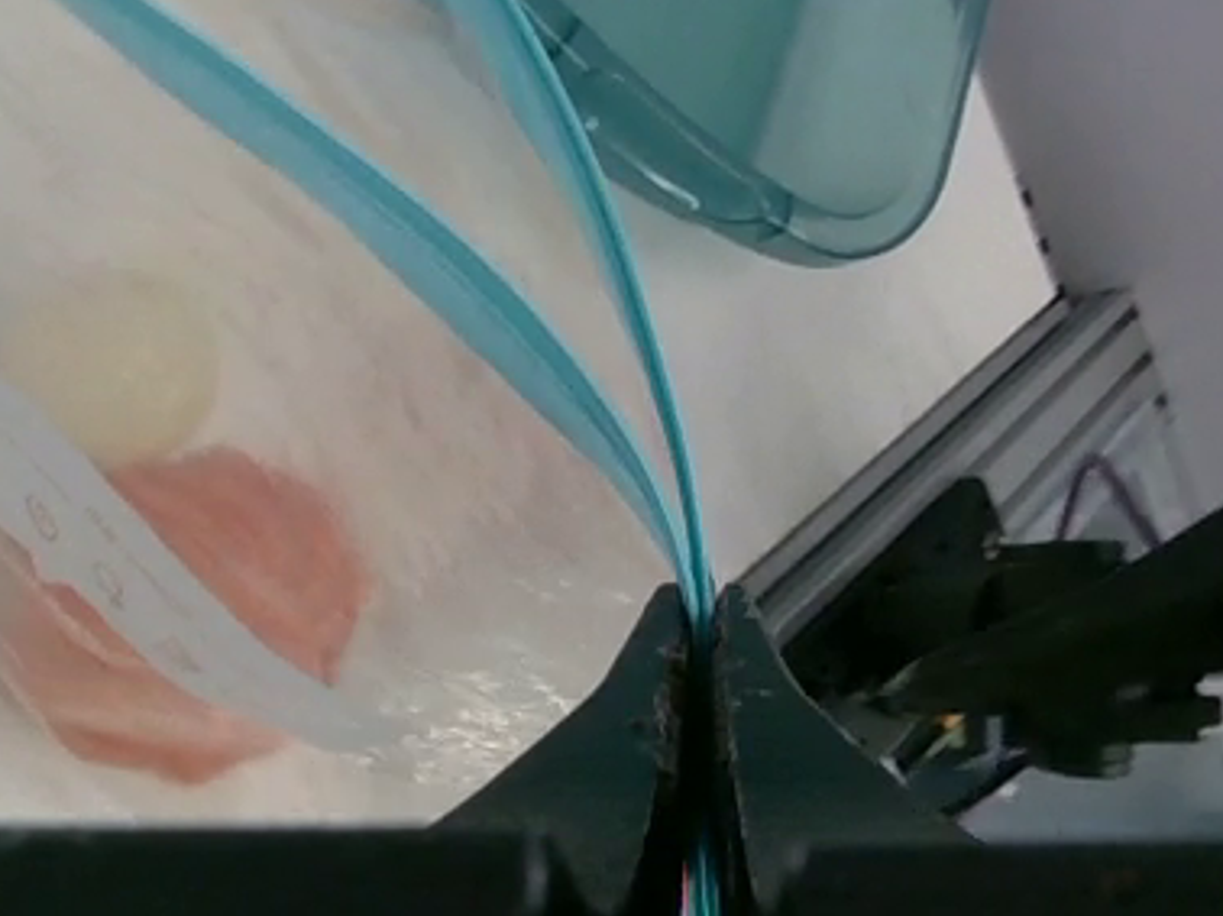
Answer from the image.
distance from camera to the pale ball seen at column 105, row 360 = 35.4 centimeters.
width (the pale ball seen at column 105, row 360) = 5.4 centimeters.
